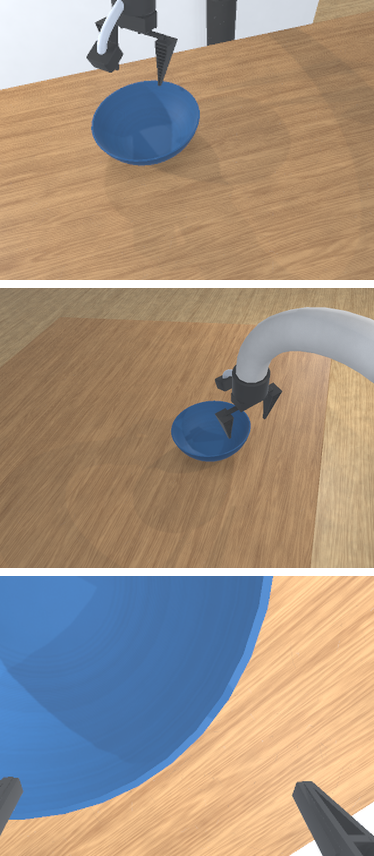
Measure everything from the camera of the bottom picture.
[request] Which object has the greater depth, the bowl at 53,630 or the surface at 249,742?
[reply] the surface at 249,742
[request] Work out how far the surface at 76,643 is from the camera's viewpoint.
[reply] 14.4cm
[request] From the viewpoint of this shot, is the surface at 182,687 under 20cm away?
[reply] yes
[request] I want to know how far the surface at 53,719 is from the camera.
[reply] 14.0cm
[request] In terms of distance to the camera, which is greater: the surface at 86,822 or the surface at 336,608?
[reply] the surface at 86,822
